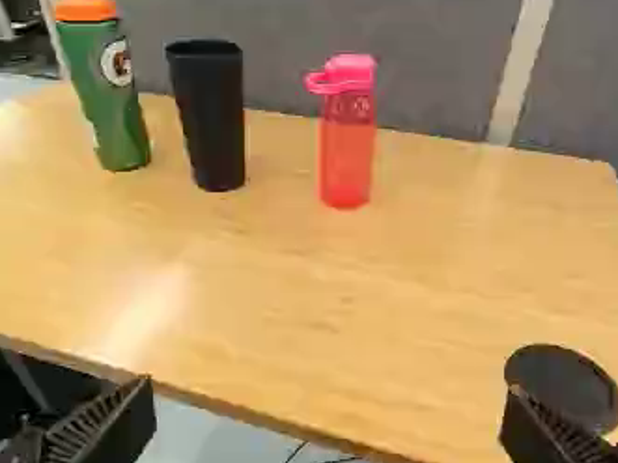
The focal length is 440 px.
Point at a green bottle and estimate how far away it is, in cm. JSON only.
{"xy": [103, 83], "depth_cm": 56.4}
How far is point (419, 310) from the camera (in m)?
0.44
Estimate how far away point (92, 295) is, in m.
0.45
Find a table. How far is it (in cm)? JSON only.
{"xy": [275, 275], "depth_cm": 47.8}
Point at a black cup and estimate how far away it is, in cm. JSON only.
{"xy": [206, 114], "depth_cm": 53.3}
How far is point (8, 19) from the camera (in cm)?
283.8
